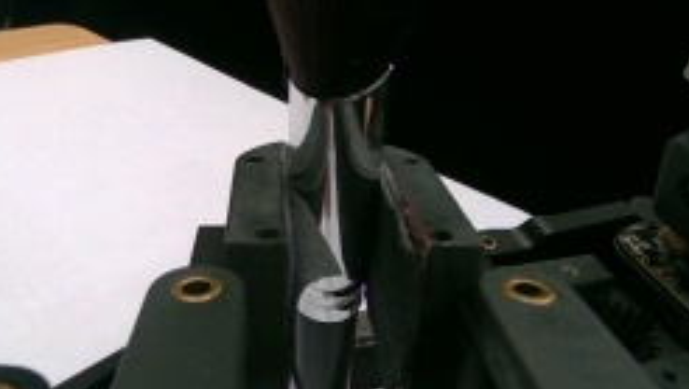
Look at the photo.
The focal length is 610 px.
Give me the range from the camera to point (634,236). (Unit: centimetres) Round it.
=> 18 centimetres.
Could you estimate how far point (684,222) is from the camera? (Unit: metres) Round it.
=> 0.17 metres.
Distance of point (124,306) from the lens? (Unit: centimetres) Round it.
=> 26 centimetres.
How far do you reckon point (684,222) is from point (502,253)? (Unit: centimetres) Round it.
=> 5 centimetres.
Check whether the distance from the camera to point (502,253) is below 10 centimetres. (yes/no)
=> No.
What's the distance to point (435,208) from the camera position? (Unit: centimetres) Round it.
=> 9 centimetres.
